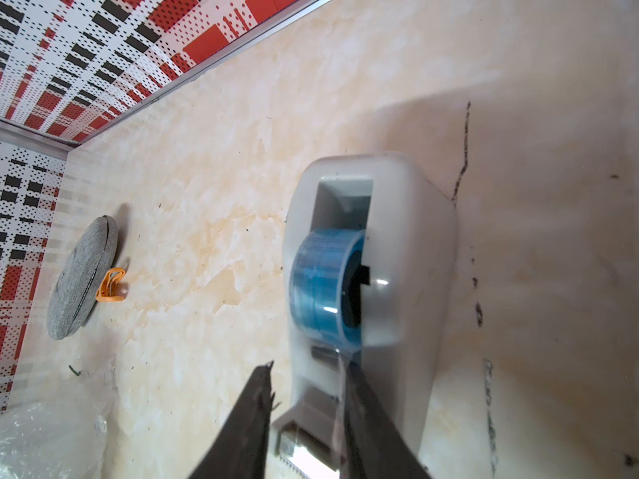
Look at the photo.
**Which of the tape dispenser at [394, 248] and the spot at [179, 459] is at the greater distance from the camera? Reply in plain English.**
For the tape dispenser at [394, 248] versus the spot at [179, 459], the deeper object is the spot at [179, 459].

**Which is nearer to us in this shot, the spot at [190, 262] or the spot at [564, 24]? Reply in plain English.**
Weighing the spot at [190, 262] against the spot at [564, 24] for camera distance, the nearer is the spot at [564, 24].

**Estimate how far the tape dispenser at [394, 248] lies from the spot at [564, 24] in the physical scene. (Unit: cm) Reply in plain English.**
The distance separating the spot at [564, 24] and the tape dispenser at [394, 248] is roughly 11.9 centimetres.

**distance camera the spot at [169, 53]
(Unit: cm) Reply in plain English.**
The scene depth at the spot at [169, 53] is 33.5 centimetres.

**What is the true 3D distance from the spot at [123, 307] to the spot at [190, 262]? (Unit: cm) Reply in plain English.**
A straight line from the spot at [123, 307] to the spot at [190, 262] would be 13.0 centimetres long.

**How much distance separates the camera from the spot at [378, 86]? (Unit: cm) Reply in plain English.**
The spot at [378, 86] lies at roughly 15.9 centimetres from the camera.

**Is the spot at [495, 365] or is the spot at [123, 307] the farther one from the camera? Reply in plain English.**
Of the spot at [495, 365] and the spot at [123, 307], the camera is farther from the spot at [123, 307].

